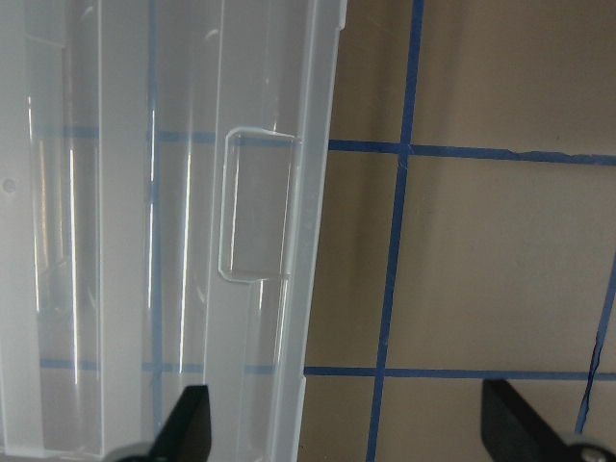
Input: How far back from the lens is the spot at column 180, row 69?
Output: That's 0.400 m.
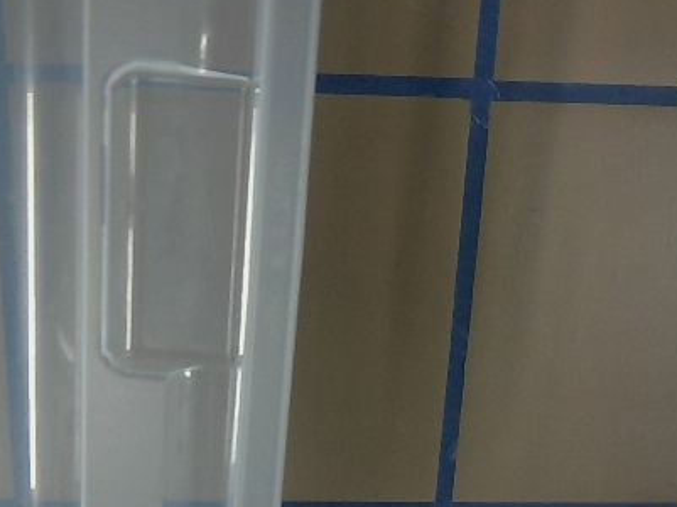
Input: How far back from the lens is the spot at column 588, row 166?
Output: That's 0.404 m.
